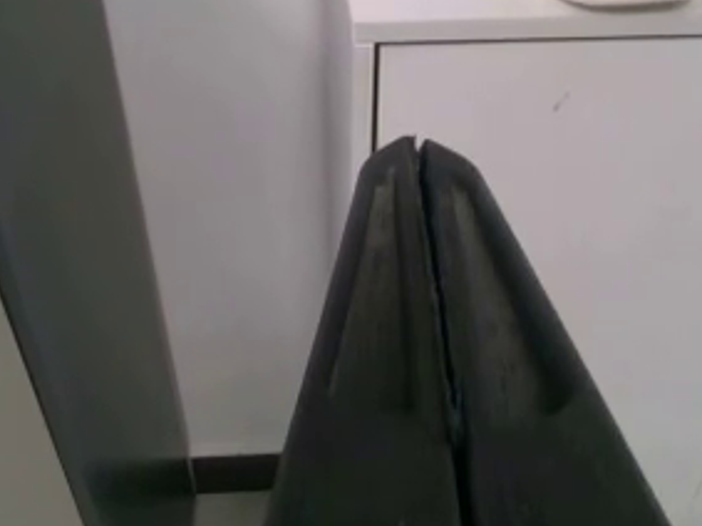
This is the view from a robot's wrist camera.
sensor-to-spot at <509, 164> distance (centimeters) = 32.1
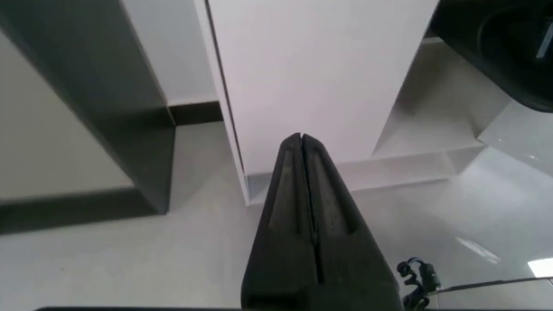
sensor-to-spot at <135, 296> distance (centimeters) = 46.5
